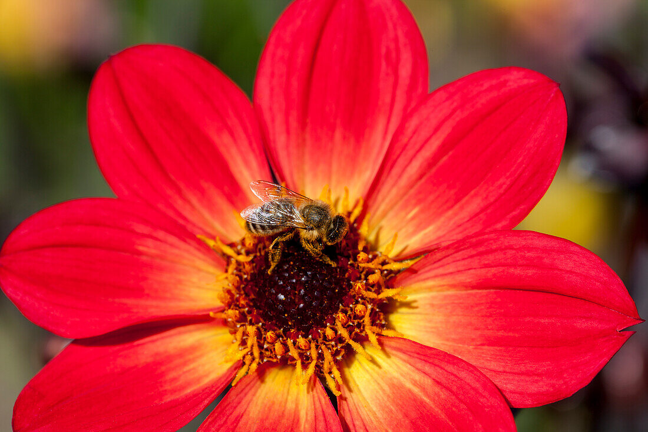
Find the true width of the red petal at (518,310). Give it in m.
0.020 m
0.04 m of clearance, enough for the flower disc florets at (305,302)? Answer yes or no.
yes
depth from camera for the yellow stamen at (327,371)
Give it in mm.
113 mm
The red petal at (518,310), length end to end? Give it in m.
0.029 m
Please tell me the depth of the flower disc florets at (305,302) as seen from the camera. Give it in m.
0.116 m
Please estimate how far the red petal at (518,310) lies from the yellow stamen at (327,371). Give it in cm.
2.5 cm
